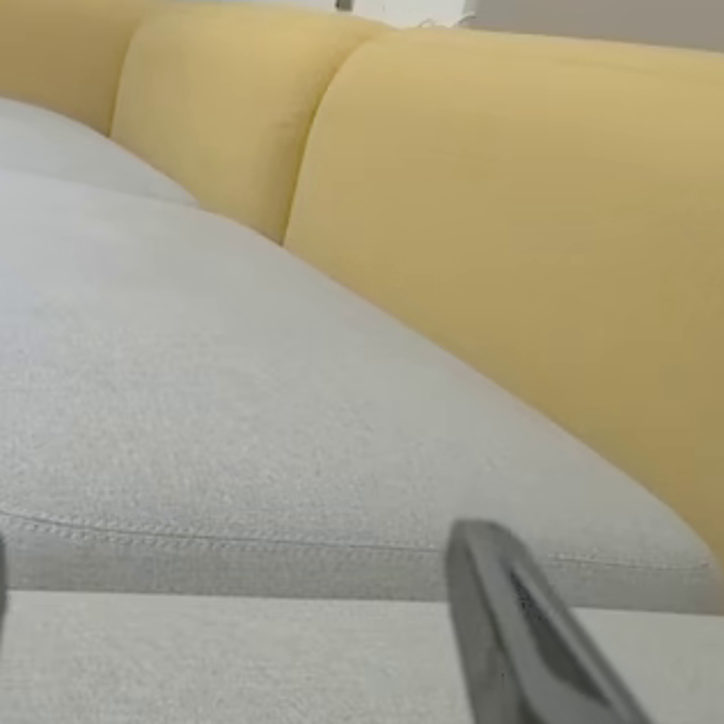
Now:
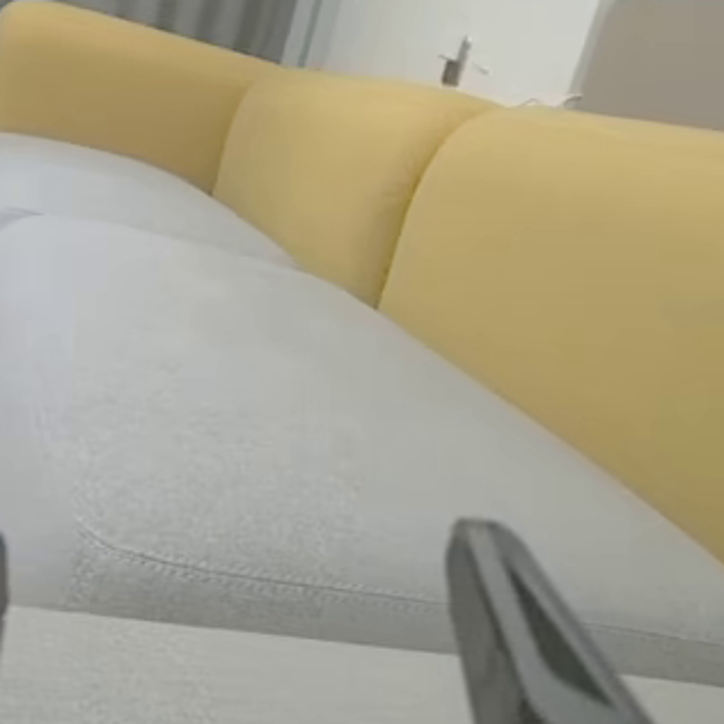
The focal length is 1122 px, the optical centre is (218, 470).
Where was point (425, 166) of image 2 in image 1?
[321, 94]
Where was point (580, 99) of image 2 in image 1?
[475, 17]
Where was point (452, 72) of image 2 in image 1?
out of view
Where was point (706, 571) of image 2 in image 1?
[621, 491]
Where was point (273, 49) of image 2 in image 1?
out of view
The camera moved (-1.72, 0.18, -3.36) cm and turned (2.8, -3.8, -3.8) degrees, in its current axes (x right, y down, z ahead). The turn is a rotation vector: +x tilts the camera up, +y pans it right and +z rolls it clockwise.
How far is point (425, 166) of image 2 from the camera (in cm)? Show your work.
In image 1: (321, 94)
Lens distortion: small
Without the rotation = (321, 94) rotated by (-2.8, 3.8, 3.8) degrees = (417, 161)
Shift in x = 417 − 425 = -8 px, too small to triangulate
Depth ≈ 171.0 cm
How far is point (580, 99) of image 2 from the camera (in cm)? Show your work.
In image 1: (475, 17)
Lens distortion: small
Without the rotation = (475, 17) rotated by (-2.8, 3.8, 3.8) degrees = (577, 92)
Shift in y = 92 − 99 = -7 px, too small to triangulate
Depth ≈ 188.6 cm
